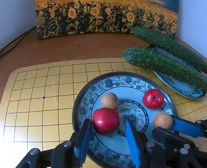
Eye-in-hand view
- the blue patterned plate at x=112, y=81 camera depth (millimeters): 177
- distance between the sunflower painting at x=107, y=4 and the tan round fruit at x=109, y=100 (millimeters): 280
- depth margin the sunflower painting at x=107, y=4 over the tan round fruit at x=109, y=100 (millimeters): 129
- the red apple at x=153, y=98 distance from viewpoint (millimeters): 139
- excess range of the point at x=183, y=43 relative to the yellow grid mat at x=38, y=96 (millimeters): 240
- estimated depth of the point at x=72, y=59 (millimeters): 221
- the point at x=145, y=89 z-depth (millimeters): 176
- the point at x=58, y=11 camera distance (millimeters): 244
